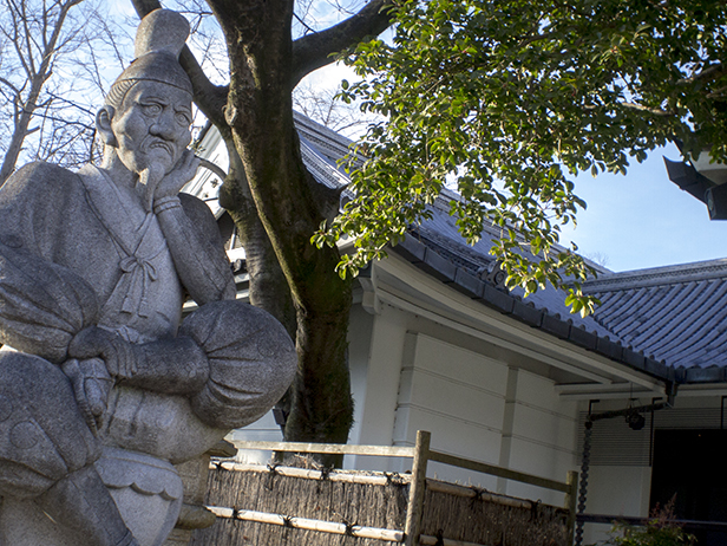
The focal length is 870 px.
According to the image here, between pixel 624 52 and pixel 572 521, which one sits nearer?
pixel 624 52

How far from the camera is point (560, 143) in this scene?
552 cm

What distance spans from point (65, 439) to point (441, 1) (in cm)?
416

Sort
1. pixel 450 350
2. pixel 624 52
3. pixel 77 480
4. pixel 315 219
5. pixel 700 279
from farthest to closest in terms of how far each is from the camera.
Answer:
pixel 700 279, pixel 450 350, pixel 315 219, pixel 624 52, pixel 77 480

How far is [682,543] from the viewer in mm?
7848

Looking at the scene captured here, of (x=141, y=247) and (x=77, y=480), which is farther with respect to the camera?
(x=141, y=247)

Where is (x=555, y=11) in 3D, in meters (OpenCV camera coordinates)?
(1.23, -1.68, 5.64)

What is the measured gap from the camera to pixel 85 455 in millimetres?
2486

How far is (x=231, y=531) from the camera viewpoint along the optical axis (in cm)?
789

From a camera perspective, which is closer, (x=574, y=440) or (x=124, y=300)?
(x=124, y=300)

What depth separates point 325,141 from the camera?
44.4 feet

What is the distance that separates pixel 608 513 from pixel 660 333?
274 centimetres

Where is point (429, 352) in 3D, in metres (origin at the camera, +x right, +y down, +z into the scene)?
(0.79, 0.97, 10.60)

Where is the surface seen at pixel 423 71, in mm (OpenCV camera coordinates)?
(387, -1313, 5692)

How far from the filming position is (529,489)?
39.5 ft

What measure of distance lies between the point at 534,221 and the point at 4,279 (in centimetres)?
390

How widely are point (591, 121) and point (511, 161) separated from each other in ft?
1.78

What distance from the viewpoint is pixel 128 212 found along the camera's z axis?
2.95 metres

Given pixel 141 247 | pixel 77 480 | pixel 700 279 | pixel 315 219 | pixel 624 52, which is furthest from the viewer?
pixel 700 279

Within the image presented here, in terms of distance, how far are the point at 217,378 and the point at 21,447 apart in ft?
2.04

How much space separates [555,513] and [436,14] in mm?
4834

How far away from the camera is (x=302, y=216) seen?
7.64 metres

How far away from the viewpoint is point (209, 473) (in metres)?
8.20
